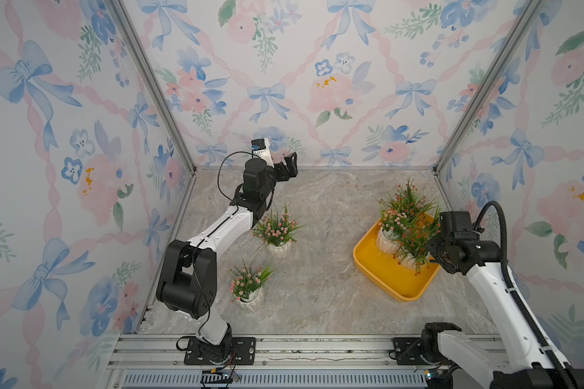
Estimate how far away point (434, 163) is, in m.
1.251
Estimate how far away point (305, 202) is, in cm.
110.8
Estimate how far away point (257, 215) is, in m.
0.665
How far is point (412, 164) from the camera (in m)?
1.259
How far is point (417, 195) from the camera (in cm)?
92.6
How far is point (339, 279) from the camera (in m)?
0.896
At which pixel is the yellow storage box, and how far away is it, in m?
(392, 276), 0.824 m
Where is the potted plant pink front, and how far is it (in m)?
(245, 279), 0.746 m
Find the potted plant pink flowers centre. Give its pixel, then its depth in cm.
(276, 230), 84.1 cm
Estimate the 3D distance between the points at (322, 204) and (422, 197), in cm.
38.4
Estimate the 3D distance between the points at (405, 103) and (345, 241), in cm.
59.0
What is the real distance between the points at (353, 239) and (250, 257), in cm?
39.4
